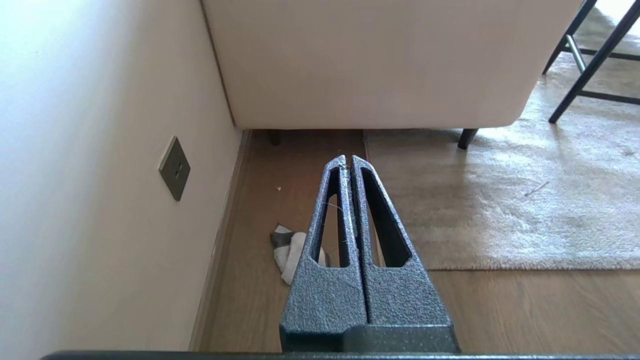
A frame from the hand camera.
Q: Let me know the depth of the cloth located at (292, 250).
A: 81.6 centimeters
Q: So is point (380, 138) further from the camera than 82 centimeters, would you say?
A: Yes
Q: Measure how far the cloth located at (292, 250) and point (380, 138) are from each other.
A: 54.0 centimeters
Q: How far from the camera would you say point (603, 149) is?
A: 110.2 centimeters
